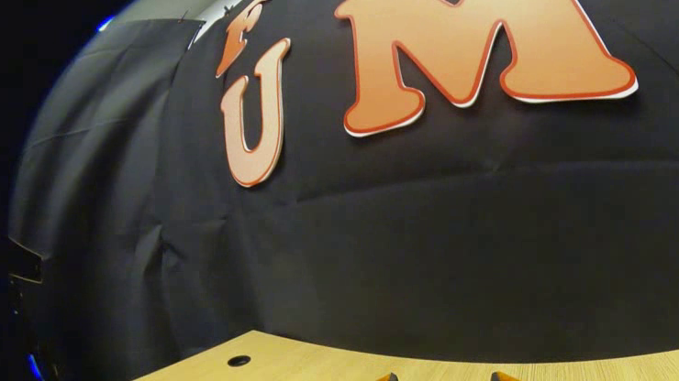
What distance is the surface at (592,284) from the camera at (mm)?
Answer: Its depth is about 213 mm.
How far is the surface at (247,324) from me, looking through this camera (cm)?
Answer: Its depth is about 57.9 cm.
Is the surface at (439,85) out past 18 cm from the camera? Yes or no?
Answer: Yes
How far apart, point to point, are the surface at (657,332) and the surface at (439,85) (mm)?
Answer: That's roughly 444 mm.
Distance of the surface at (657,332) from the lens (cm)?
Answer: Roughly 14.7 cm from the viewpoint.
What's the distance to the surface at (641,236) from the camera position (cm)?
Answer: Maybe 17.8 cm.
